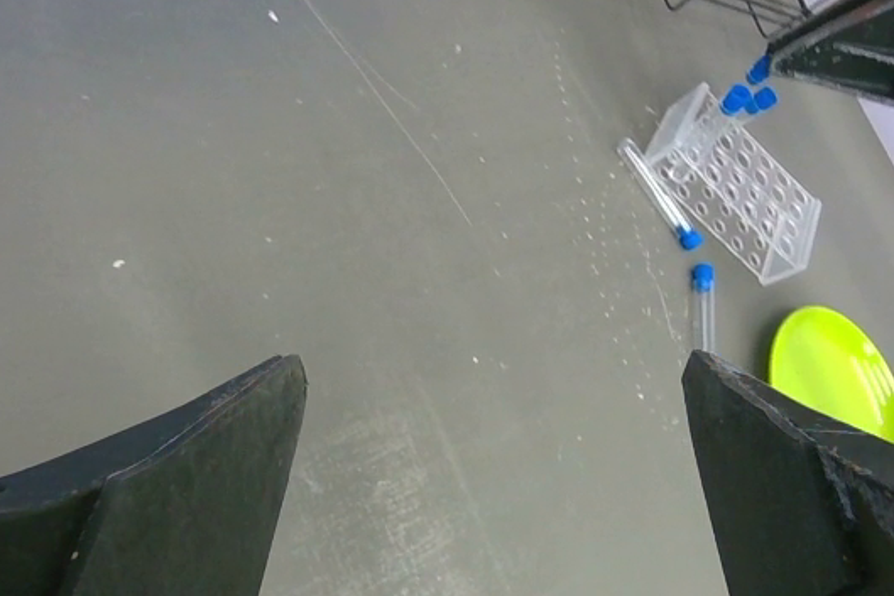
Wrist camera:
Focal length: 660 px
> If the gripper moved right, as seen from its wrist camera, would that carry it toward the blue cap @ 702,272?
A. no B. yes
B.
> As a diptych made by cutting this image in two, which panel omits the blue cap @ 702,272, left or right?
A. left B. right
A.
